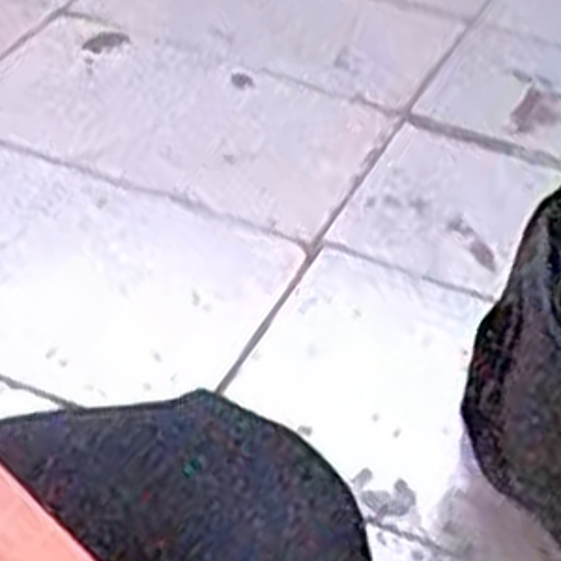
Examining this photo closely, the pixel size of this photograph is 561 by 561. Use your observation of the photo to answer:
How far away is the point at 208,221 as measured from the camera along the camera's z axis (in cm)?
128.6

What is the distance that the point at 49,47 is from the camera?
1443 millimetres

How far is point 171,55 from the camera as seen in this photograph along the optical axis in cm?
147.5

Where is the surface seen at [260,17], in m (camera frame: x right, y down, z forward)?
(-0.021, -0.284, 1.524)

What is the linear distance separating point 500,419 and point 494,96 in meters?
0.483

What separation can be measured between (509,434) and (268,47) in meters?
0.606

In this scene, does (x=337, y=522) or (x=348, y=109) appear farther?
(x=348, y=109)

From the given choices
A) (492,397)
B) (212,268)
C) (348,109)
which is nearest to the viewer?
(492,397)

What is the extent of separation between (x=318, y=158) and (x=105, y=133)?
20.7cm

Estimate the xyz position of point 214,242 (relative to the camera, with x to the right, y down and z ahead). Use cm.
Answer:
(-5.9, -3.4, 126.1)

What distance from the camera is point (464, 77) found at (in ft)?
4.774

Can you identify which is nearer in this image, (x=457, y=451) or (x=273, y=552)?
(x=273, y=552)

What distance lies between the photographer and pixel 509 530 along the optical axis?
40.47 inches

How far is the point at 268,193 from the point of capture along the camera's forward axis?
1.329m

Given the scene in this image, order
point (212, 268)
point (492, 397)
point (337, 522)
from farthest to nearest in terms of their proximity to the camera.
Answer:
point (212, 268)
point (492, 397)
point (337, 522)

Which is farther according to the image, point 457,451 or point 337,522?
point 457,451

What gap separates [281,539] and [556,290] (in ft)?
2.055

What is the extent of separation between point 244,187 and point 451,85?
0.834 feet

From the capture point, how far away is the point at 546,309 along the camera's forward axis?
1.013m

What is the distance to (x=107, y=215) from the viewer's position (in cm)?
126.1

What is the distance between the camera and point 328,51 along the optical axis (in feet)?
4.874

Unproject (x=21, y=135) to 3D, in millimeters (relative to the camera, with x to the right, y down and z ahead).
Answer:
(-242, -136, 1335)

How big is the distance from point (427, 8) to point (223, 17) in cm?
22.6
